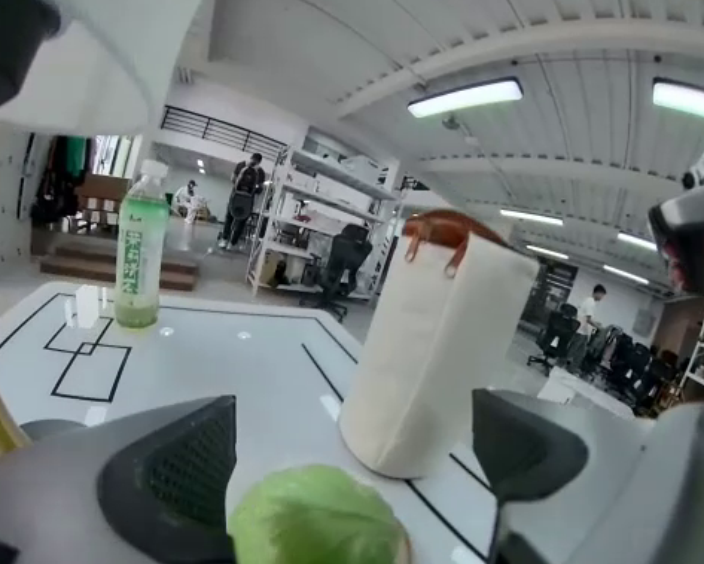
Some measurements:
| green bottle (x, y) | 140,244 |
